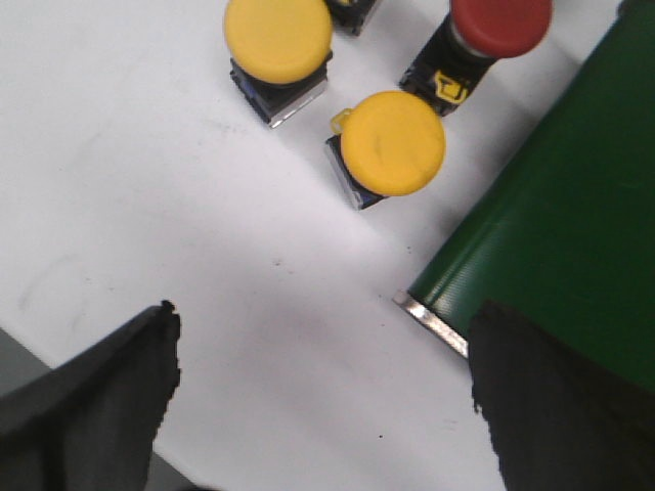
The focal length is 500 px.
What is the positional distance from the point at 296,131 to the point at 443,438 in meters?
0.169

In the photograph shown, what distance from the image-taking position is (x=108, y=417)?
8.0 cm

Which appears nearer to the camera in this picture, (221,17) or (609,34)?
(609,34)

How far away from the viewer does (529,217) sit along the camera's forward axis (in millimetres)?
187

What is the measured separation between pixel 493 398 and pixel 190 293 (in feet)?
0.571

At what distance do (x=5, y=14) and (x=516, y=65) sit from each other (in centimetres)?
25.2

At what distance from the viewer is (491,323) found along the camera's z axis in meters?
0.105

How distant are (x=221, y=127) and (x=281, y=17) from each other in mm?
84

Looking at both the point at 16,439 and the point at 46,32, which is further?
the point at 46,32

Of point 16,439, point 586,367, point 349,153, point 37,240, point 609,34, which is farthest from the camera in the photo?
point 37,240

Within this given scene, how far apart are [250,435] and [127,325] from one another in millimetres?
166

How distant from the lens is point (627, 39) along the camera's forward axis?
195mm

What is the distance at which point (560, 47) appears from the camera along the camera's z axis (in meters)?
0.261

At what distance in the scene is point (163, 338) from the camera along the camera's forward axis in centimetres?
10.4

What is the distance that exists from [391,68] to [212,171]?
0.104m

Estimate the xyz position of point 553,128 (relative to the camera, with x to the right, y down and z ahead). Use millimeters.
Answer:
(86, -36, 193)

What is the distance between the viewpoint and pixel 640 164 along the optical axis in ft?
0.624

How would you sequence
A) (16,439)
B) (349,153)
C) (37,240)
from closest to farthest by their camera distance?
(16,439)
(349,153)
(37,240)

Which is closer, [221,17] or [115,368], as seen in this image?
[115,368]

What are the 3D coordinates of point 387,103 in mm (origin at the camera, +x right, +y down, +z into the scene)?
(21, -43, 181)

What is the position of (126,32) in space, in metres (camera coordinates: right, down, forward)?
(-0.098, -0.092, 0.245)

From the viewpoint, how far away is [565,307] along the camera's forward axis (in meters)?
0.186

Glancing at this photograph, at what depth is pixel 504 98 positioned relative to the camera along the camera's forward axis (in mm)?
258
